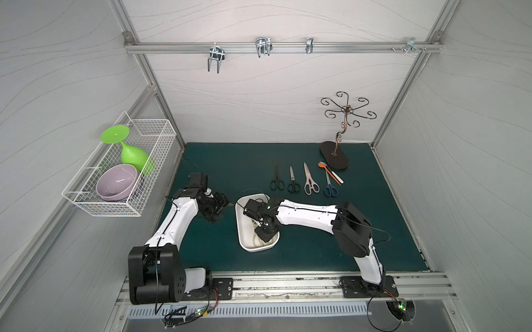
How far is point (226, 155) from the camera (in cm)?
125.3
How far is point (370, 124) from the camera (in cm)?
115.7
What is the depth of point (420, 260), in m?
0.836
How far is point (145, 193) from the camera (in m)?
0.627
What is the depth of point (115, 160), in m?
0.695
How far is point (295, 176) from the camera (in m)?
1.089
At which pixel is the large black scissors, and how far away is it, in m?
(278, 183), 1.060 m
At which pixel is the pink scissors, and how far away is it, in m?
(311, 186), 1.043 m
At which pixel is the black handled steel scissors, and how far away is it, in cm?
(294, 186), 103.8 cm
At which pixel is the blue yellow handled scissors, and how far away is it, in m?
(329, 190), 1.026 m
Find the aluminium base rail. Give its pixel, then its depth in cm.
(303, 287), 76.9 cm
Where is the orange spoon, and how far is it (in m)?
(320, 165), 1.139 m
